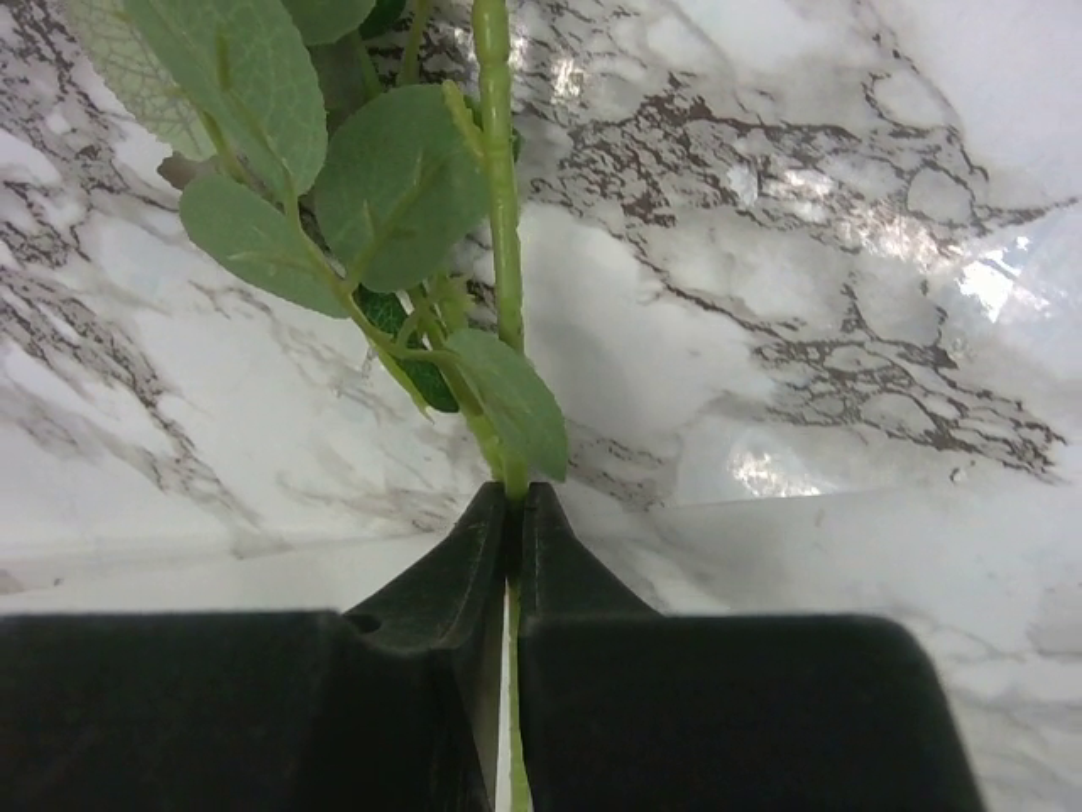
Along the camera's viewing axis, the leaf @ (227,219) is 12 cm out.
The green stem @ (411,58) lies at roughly 13 cm from the camera.
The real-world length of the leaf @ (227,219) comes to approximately 3 cm.
